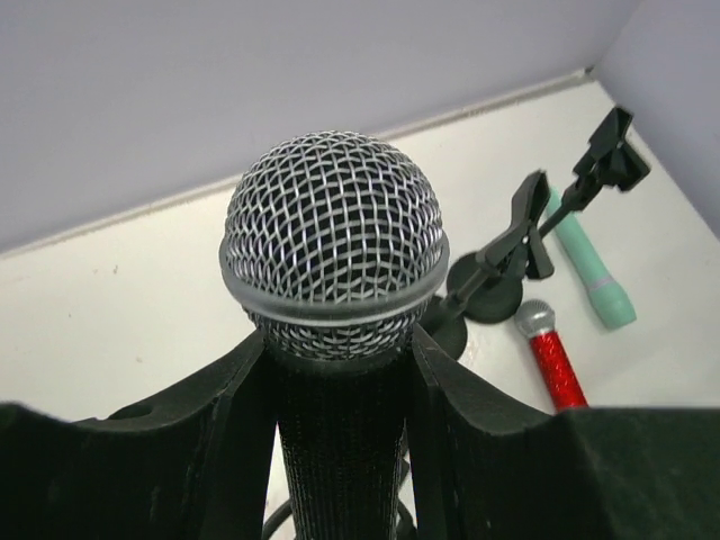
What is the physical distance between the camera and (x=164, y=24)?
418 millimetres

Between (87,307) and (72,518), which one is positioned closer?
(72,518)

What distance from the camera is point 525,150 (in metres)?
0.736

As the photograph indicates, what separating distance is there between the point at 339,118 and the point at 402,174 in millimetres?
591

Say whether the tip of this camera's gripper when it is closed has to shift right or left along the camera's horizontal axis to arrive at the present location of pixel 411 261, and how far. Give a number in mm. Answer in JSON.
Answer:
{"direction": "right", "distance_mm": 17}

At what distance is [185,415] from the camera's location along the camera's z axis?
71 mm

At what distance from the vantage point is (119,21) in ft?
1.310

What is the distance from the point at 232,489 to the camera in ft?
0.290

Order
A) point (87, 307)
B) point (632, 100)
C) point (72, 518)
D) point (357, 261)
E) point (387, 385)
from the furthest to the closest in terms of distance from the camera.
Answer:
point (632, 100), point (87, 307), point (387, 385), point (357, 261), point (72, 518)

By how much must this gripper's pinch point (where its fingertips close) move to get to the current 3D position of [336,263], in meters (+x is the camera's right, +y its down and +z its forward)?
(0.001, -0.021, -0.056)

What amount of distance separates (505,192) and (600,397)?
330mm

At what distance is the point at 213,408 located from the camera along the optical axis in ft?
0.259

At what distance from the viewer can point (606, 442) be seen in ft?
0.107

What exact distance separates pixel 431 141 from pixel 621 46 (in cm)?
40.1

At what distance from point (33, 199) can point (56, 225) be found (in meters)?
0.063

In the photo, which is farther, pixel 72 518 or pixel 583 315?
pixel 583 315

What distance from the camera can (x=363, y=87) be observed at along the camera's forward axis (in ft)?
2.019

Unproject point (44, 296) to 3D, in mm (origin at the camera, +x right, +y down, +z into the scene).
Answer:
(-418, 28, 572)

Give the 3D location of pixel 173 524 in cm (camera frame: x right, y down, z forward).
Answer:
(-2.9, 3.8, 6.7)

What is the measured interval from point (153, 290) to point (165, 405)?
22.34 inches

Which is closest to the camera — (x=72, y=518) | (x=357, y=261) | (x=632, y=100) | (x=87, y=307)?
(x=72, y=518)

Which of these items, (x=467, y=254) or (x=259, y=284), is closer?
(x=259, y=284)

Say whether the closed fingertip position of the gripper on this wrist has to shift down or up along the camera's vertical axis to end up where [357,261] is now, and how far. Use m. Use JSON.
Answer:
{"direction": "up", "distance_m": 0.022}

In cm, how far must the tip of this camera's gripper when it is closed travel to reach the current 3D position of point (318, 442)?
4.0

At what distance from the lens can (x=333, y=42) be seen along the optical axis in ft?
1.716

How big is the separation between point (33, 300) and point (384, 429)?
2.050 ft

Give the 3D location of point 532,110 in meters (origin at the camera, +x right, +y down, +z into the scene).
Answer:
(0.299, -0.290, 0.771)
